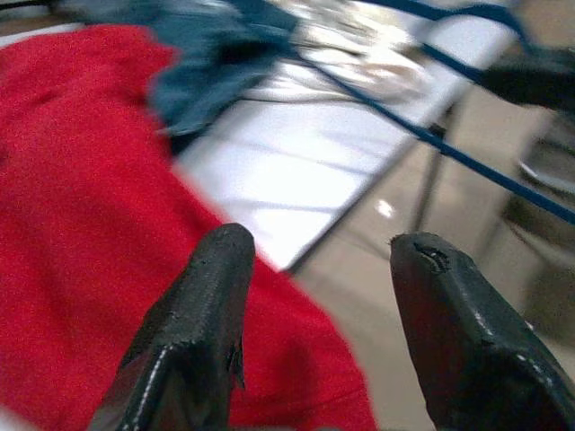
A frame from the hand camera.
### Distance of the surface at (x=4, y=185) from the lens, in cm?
19.3 centimetres

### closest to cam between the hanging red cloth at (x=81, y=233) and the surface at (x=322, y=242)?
The hanging red cloth at (x=81, y=233)

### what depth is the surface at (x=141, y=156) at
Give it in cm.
18.9 centimetres

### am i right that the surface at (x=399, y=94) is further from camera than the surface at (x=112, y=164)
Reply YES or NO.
YES

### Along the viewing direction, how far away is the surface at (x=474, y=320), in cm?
6.2 centimetres

